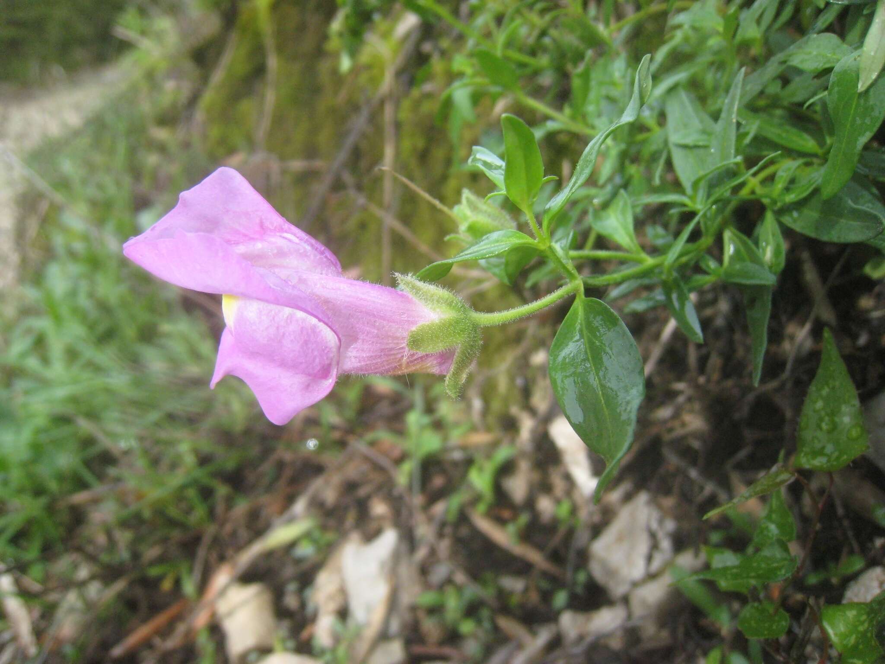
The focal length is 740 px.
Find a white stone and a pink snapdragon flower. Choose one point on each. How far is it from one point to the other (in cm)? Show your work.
White stone: pixel (632, 546), depth: about 14.5 cm
Pink snapdragon flower: pixel (280, 298), depth: about 8.0 cm
Difference across the image: about 7.1 cm
Depth difference = 14.5 - 8.0 = 6.5 cm
Distance = sqrt(difference across the image^2 + depth difference^2) = sqrt(7.1^2 + 6.5^2) = 9.6 cm
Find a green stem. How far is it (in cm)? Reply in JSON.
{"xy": [525, 308], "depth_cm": 8.1}
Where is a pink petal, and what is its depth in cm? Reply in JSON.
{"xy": [243, 225], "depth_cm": 8.8}
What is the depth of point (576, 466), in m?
0.160
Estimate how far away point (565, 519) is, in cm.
16.3
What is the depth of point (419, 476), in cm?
19.6
